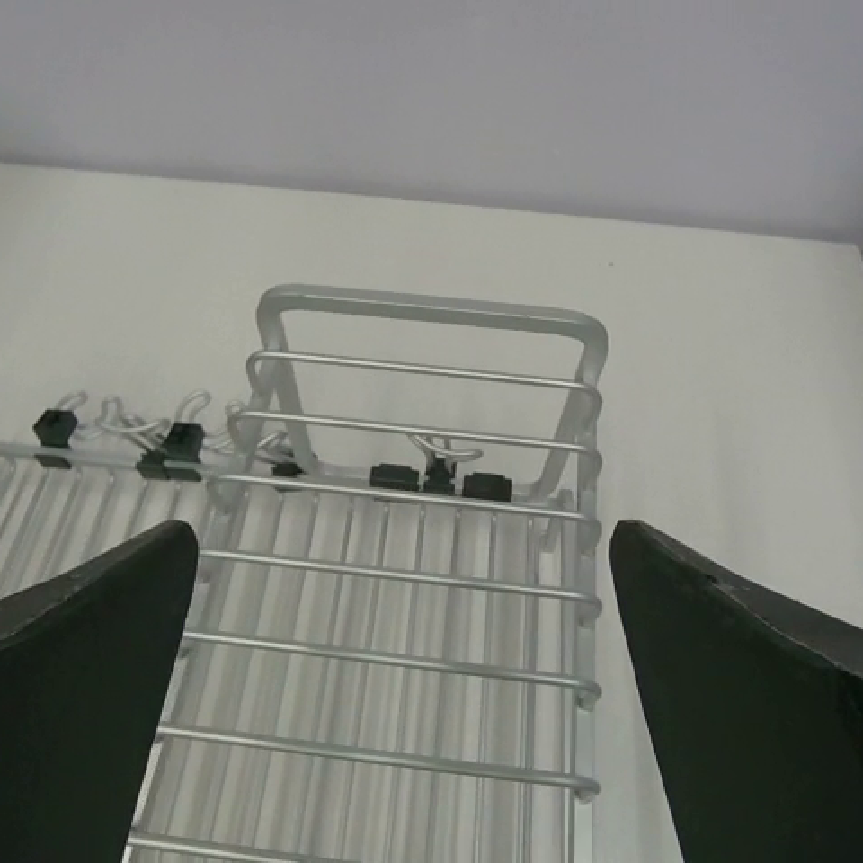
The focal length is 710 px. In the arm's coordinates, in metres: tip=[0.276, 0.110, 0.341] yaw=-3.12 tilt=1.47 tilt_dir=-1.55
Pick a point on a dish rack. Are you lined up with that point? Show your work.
Dish rack: at (385, 691)
Spot straight below the gripper: (410, 777)
Error right in the image ≈ -0.016 m
Error up in the image ≈ 0.050 m
Image right, in the arm's axes = (cos(yaw), sin(yaw)) = (cos(-3.12), sin(-3.12)) = (-1.000, -0.022)
Image up, in the arm's axes = (-sin(yaw), cos(yaw)) = (0.022, -1.000)
Move = error right × image right + error up × image up = -0.016 × (-1.000, -0.022) + 0.050 × (0.022, -1.000) = (0.017, -0.050) m
Goal = tip + move = (0.276, 0.110) + (0.017, -0.050) = (0.293, 0.060) m
Length of the move = √(0.017² + (-0.050)²) = 0.053 m
Lined up (within 0.02 m)? 0.053 ≥ 0.02, so no
